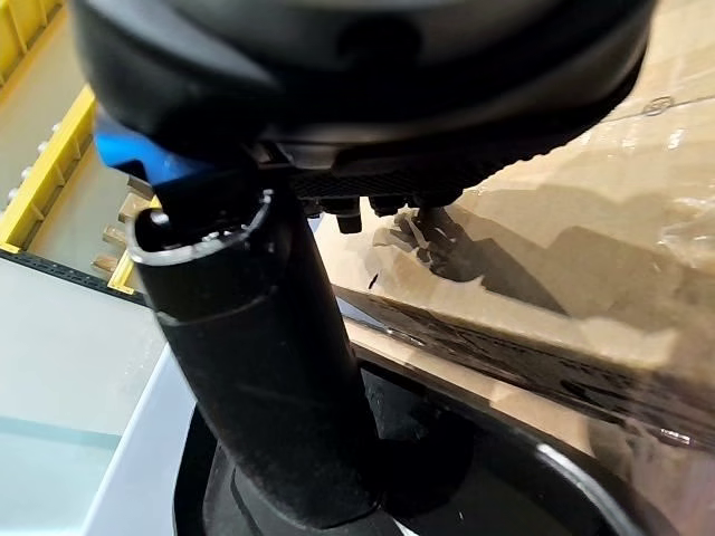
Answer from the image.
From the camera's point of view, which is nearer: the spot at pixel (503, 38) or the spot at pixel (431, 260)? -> That would be the spot at pixel (503, 38).
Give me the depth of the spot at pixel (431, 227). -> Roughly 16.3 cm.
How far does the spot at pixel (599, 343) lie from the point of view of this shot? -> The depth is 9.5 cm.
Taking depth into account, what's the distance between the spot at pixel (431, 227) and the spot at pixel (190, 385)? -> roughly 12.9 cm
